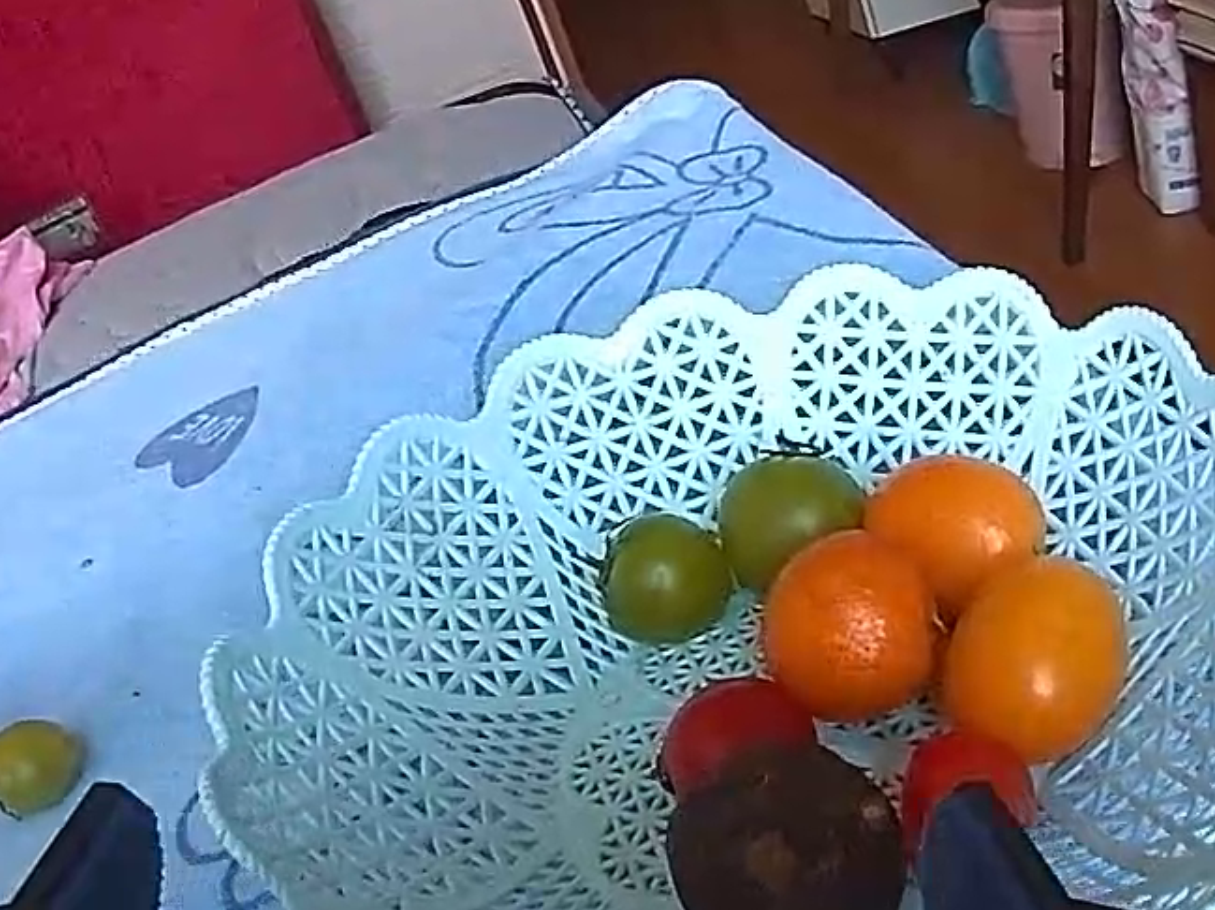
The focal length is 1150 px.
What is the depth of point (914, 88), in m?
2.569
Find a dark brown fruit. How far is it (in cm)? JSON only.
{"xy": [787, 862], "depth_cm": 17.8}
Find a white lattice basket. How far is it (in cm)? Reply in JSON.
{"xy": [433, 736], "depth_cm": 24.4}
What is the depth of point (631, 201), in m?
0.498
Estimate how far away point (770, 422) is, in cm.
29.1
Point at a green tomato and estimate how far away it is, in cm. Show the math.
Position in the image: (661, 566)
Opposite edges: (603, 578), (731, 578)
Apparent span = 731 - 603 = 128 px
True span ≈ 2.9 cm
Distance from the camera = focal length × true span / apparent span = 1150 × 2.9 / 128 = 26.1 cm
